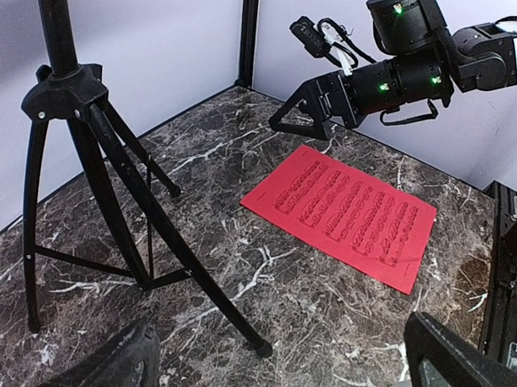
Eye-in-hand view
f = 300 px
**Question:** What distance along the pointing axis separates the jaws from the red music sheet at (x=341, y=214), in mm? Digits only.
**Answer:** 357

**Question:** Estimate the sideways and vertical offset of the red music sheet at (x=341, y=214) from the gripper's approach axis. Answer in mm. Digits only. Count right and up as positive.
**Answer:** 102, -168

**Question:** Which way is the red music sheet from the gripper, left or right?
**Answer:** right

